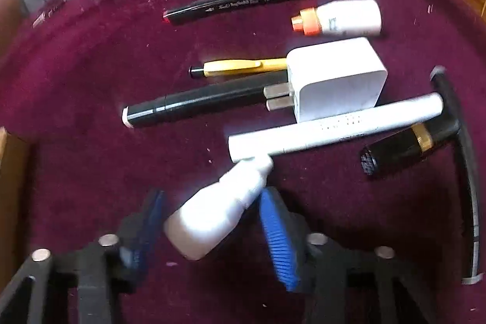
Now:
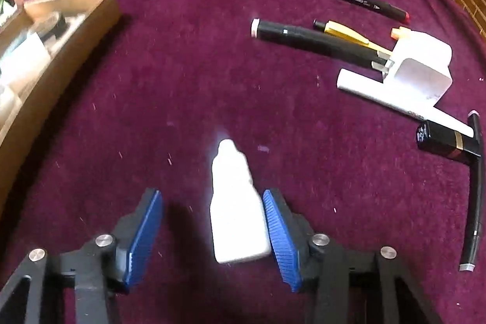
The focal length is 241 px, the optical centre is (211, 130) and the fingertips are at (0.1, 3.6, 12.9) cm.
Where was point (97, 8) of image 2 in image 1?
[3, 155]
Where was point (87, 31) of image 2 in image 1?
[6, 177]
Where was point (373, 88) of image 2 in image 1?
[280, 135]
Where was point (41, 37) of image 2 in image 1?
out of view
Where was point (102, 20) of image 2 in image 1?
[14, 160]
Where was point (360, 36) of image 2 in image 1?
[248, 62]
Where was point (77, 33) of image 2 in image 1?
[0, 182]
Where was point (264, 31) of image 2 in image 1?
[136, 119]
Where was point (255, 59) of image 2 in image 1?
[142, 156]
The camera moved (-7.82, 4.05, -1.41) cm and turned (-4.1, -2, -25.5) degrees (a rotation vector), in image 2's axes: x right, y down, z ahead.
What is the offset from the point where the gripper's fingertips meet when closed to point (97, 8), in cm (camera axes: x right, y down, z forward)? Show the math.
In image 1: (3, 155)
Lens distortion: too large to triangulate
Depth by eye ≈ 18.9 cm
Right of the camera ≈ -10.9 cm
Down from the camera ≈ -11.7 cm
Offset = (right, down, depth) − fingertips = (-10.9, -11.7, 18.9) − (0.1, 3.6, 12.9) = (-11.0, -15.3, 6.0) cm
Is that point where the fingertips would close? no
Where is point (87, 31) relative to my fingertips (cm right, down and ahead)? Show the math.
In image 1: (6, 177)
Lens distortion: too large to triangulate
Depth by eye ≈ 18.9 cm
Right of the camera ≈ -11.6 cm
Down from the camera ≈ -9.3 cm
Offset = (right, down, depth) − fingertips = (-11.6, -9.3, 18.9) − (0.1, 3.6, 12.9) = (-11.7, -12.9, 6.0) cm
Is that point where the fingertips would close? no
